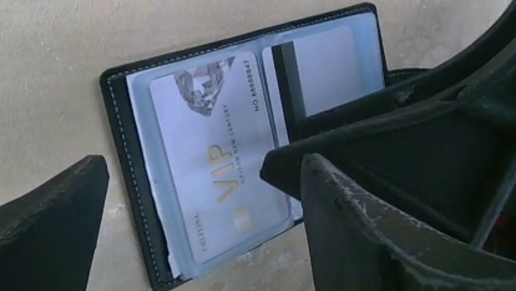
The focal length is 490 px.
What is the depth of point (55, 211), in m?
0.102
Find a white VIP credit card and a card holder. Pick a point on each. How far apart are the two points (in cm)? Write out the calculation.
White VIP credit card: pixel (211, 108), depth ≈ 21.7 cm
Card holder: pixel (116, 89), depth ≈ 19.9 cm
Difference in the image plane ≈ 3.9 cm
Depth difference = 21.7 - 19.9 = 1.8 cm
Total distance = √(difference in the image plane² + depth difference²) = √(3.9² + 1.8²) = 4.3 cm
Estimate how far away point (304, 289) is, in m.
0.264
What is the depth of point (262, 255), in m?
0.249
